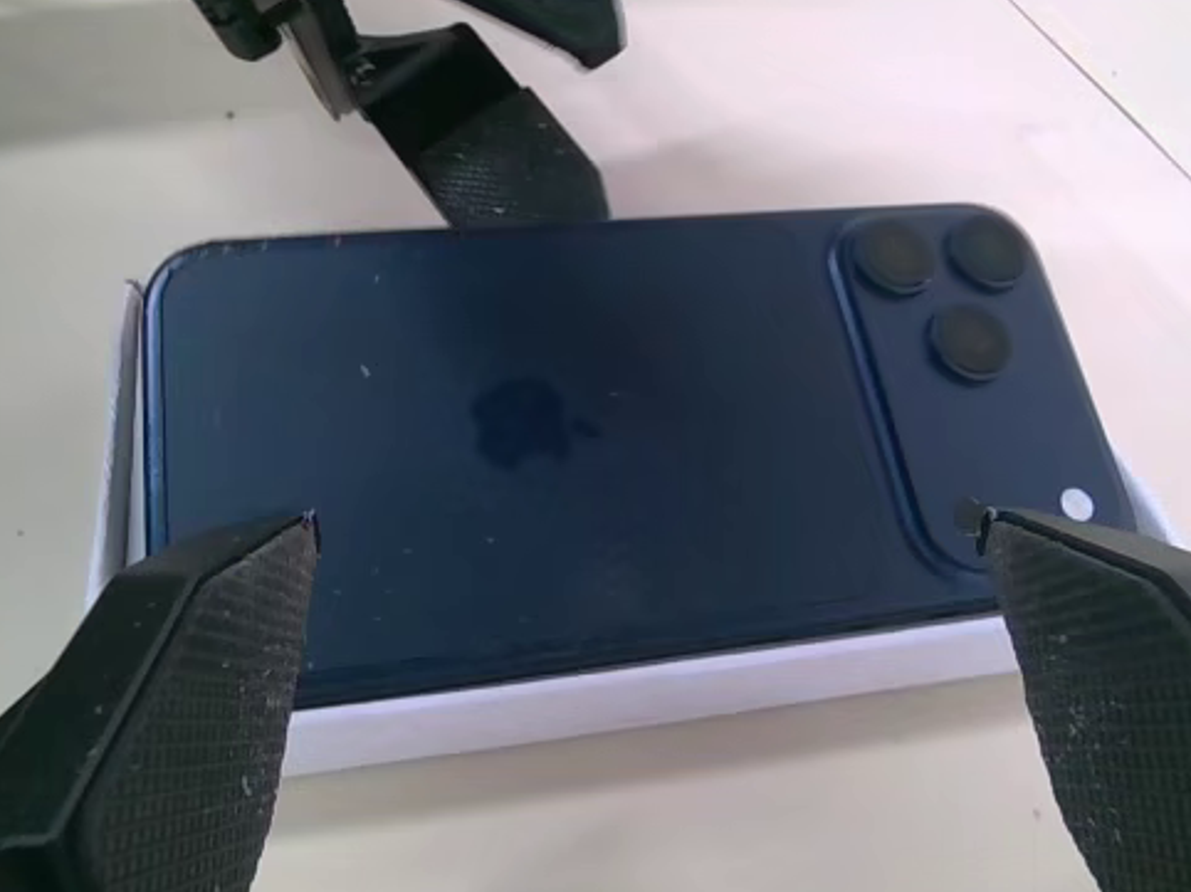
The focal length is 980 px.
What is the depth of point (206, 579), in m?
0.07
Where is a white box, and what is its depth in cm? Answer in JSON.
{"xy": [717, 685], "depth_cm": 15.1}
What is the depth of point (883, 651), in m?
0.15
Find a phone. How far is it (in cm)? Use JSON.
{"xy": [596, 446], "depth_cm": 15.2}
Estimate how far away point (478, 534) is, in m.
0.14
